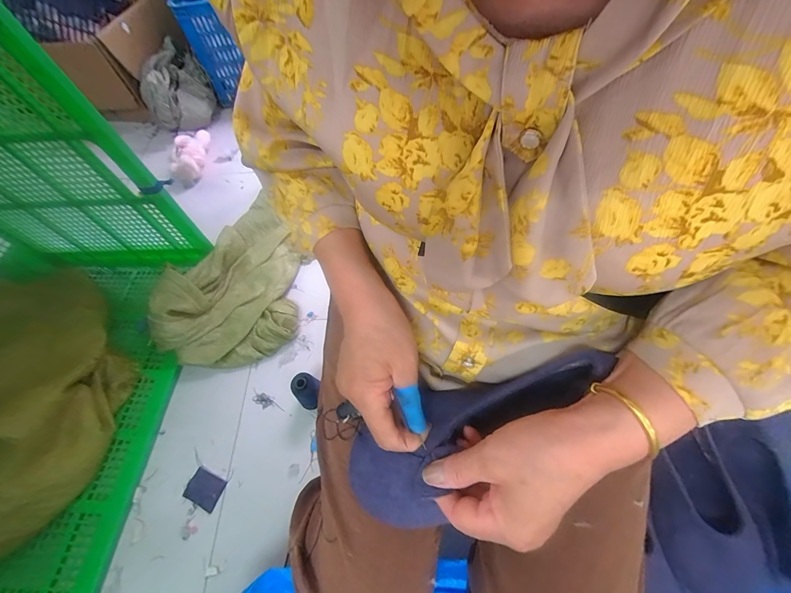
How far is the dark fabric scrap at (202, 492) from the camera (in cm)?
70.4
